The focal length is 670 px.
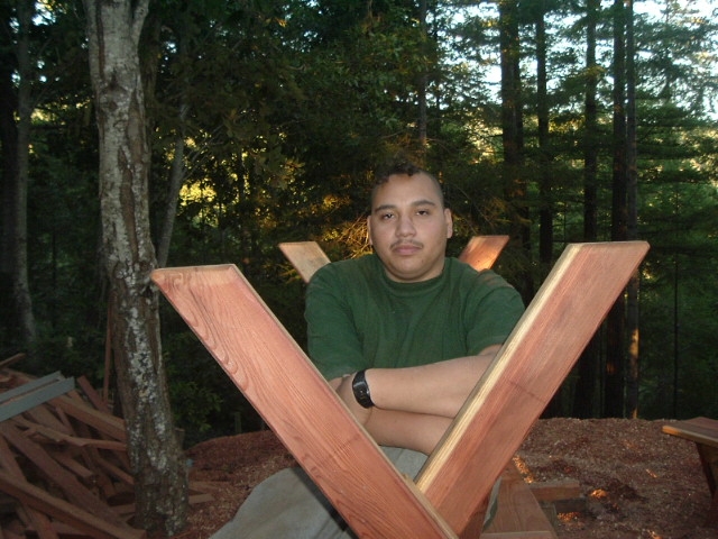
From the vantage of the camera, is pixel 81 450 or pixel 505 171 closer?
pixel 81 450

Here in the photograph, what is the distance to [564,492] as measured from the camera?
4.36 metres

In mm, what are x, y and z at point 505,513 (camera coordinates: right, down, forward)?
(501, 834, 2305)

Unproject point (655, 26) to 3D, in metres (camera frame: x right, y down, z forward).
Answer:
(6.12, -5.01, 13.91)

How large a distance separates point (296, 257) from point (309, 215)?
843 cm

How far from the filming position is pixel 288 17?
11.0 meters

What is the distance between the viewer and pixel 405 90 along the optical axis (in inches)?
409

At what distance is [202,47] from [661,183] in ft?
43.0

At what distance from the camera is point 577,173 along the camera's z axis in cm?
1409

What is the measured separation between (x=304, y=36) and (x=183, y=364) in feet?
19.2

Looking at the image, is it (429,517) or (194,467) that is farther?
(194,467)

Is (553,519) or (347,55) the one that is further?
(347,55)

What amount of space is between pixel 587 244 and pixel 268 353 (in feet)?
2.18

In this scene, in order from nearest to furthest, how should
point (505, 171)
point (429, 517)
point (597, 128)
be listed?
point (429, 517) → point (505, 171) → point (597, 128)

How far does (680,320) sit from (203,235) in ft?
65.0

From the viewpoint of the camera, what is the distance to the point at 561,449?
596cm

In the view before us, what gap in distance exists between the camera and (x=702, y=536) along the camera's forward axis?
409 centimetres

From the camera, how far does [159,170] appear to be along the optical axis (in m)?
9.95

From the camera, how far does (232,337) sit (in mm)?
1280

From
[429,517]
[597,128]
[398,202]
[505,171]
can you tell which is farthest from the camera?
[597,128]

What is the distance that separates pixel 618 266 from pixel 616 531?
3.42 metres

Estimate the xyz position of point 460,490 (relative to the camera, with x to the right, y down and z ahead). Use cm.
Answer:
(21, 46, 142)

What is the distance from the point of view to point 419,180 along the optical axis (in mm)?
2086
